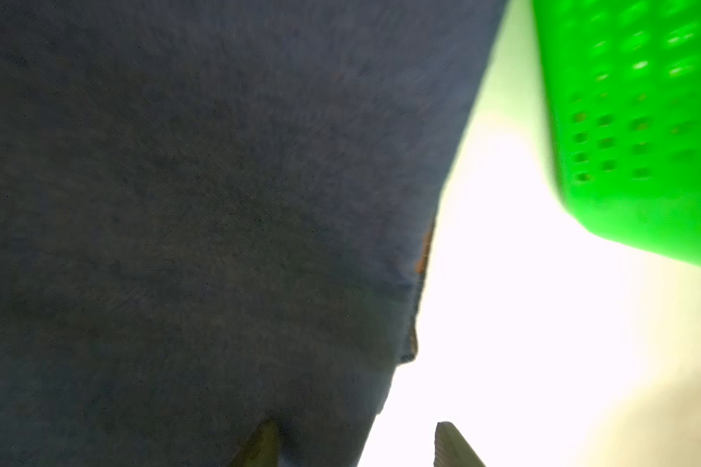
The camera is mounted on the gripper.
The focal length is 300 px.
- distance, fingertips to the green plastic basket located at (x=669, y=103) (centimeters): 13
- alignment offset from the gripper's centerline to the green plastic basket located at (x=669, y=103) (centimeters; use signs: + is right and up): [9, 9]
